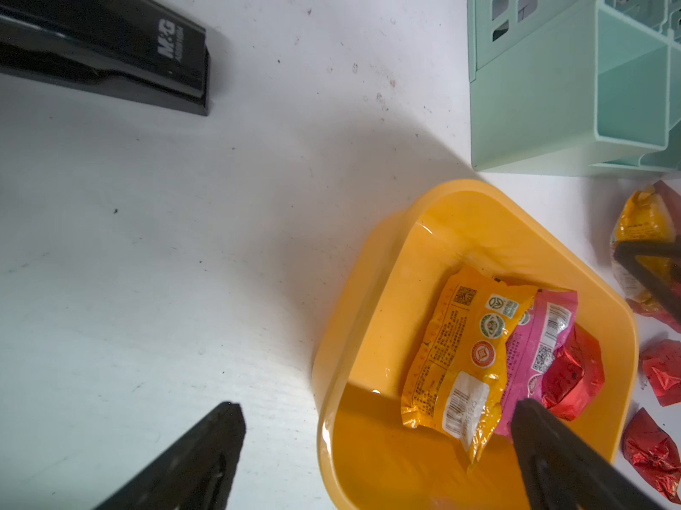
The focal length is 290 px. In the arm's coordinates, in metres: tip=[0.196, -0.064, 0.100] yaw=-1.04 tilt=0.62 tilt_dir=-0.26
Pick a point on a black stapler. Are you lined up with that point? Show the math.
Black stapler: at (122, 48)
Going straight down, the gripper lands at: (314, 333)
Error right in the picture ≈ -0.077 m
Error up in the picture ≈ 0.121 m
Picture right, in the arm's axes = (cos(yaw), sin(yaw)) = (cos(-1.04), sin(-1.04)) = (0.506, -0.862)
Picture up, in the arm's axes = (-sin(yaw), cos(yaw)) = (0.862, 0.506)
Move = error right * picture right + error up * picture up = -0.077 * (0.506, -0.862) + 0.121 * (0.862, 0.506) = (0.065, 0.128) m
New position = tip + move = (0.196, -0.064) + (0.065, 0.128) = (0.261, 0.064) m
Length of the move = sqrt(0.065^2 + 0.128^2) = 0.144 m
Lined up (within 0.02 m)? 0.144 >= 0.02, so no
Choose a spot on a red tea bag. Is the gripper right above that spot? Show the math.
Red tea bag: at (573, 379)
Going straight down, the gripper lands at: (314, 333)
Error right in the picture ≈ 0.179 m
Error up in the picture ≈ -0.044 m
Picture right, in the arm's axes = (cos(yaw), sin(yaw)) = (cos(-1.04), sin(-1.04)) = (0.506, -0.862)
Picture up, in the arm's axes = (-sin(yaw), cos(yaw)) = (0.862, 0.506)
Move = error right * picture right + error up * picture up = 0.179 * (0.506, -0.862) + (-0.044) * (0.862, 0.506) = (0.053, -0.177) m
New position = tip + move = (0.196, -0.064) + (0.053, -0.177) = (0.249, -0.241) m
Length of the move = sqrt(0.053^2 + (-0.177)^2) = 0.185 m
Lined up (within 0.02 m)? 0.185 >= 0.02, so no
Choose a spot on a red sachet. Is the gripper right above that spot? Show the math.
Red sachet: at (650, 449)
Going straight down, the gripper lands at: (314, 333)
Error right in the picture ≈ 0.375 m
Error up in the picture ≈ -0.171 m
Picture right, in the arm's axes = (cos(yaw), sin(yaw)) = (cos(-1.04), sin(-1.04)) = (0.506, -0.862)
Picture up, in the arm's axes = (-sin(yaw), cos(yaw)) = (0.862, 0.506)
Move = error right * picture right + error up * picture up = 0.375 * (0.506, -0.862) + (-0.171) * (0.862, 0.506) = (0.042, -0.410) m
New position = tip + move = (0.196, -0.064) + (0.042, -0.410) = (0.238, -0.474) m
Length of the move = sqrt(0.042^2 + (-0.410)^2) = 0.412 m
Lined up (within 0.02 m)? 0.412 >= 0.02, so no
